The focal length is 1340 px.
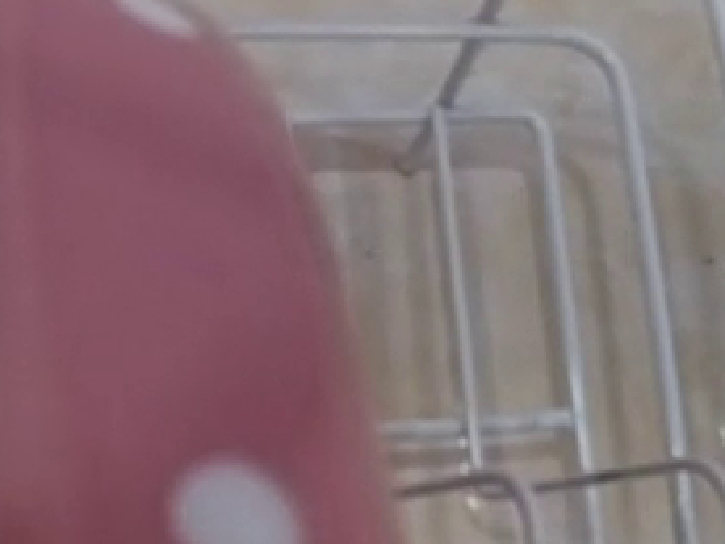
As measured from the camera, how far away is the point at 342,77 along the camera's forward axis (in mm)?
285

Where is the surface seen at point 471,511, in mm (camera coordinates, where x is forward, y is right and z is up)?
(264, 22, -47)

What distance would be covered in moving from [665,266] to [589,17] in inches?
2.34

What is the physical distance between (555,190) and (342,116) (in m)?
0.05

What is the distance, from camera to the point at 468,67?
28.4 centimetres

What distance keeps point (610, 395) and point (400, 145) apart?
0.223 ft

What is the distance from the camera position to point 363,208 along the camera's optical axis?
0.910 ft

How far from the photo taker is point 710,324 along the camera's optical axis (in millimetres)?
284

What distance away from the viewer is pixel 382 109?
0.28 m

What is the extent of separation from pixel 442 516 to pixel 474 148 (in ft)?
0.26

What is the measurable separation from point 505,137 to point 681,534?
0.09 metres

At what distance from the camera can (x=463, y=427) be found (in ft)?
0.88

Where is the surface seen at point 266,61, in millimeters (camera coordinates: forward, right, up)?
(283, -20, 45)

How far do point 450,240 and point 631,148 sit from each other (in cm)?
4.8

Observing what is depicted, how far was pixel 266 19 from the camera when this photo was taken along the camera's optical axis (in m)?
0.28

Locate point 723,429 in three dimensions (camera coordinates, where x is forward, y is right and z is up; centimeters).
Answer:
(27.8, 7.6, -3.3)

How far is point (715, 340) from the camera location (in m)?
0.28

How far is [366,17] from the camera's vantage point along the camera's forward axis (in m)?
0.29
